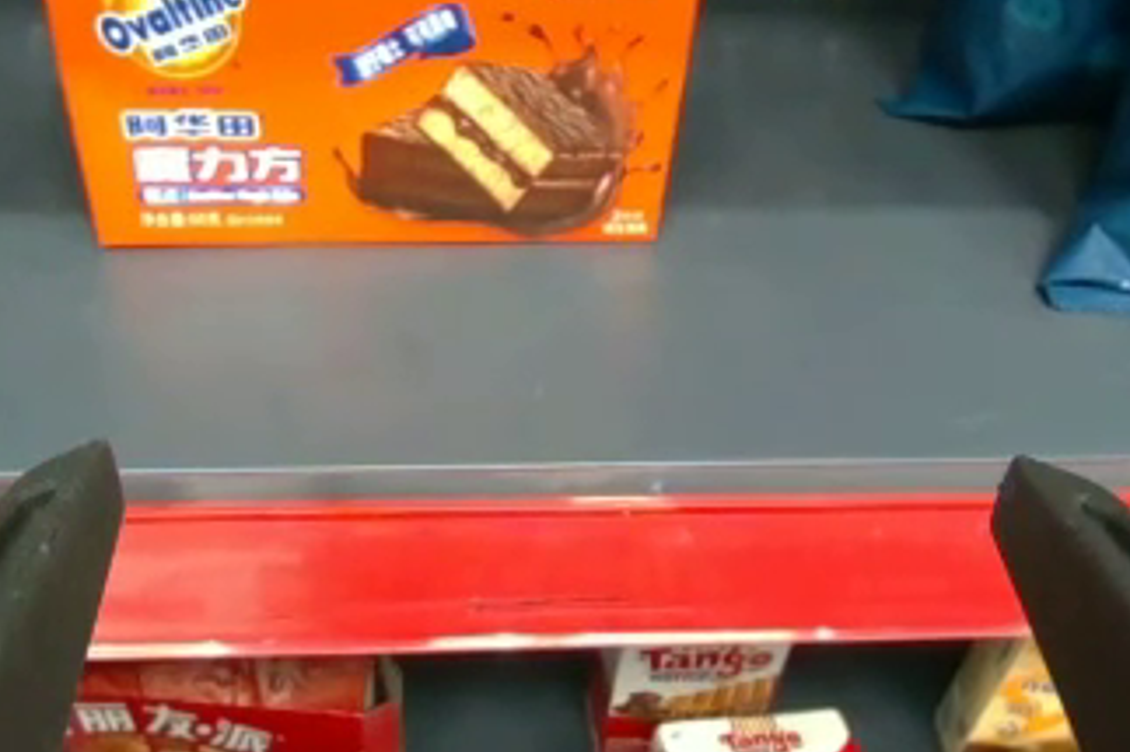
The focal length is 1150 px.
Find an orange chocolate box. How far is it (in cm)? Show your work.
Position in the image: (369, 68)
Edge pixels: (61, 68), (687, 68)
Apparent span = 687 - 61 = 626 px
Real span ≈ 16.4 cm
Depth = focal length · real span / apparent span = 1150 · 16.4 / 626 = 30.1 cm
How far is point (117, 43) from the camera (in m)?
0.292
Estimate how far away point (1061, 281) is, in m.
0.351
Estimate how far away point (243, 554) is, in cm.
27.7
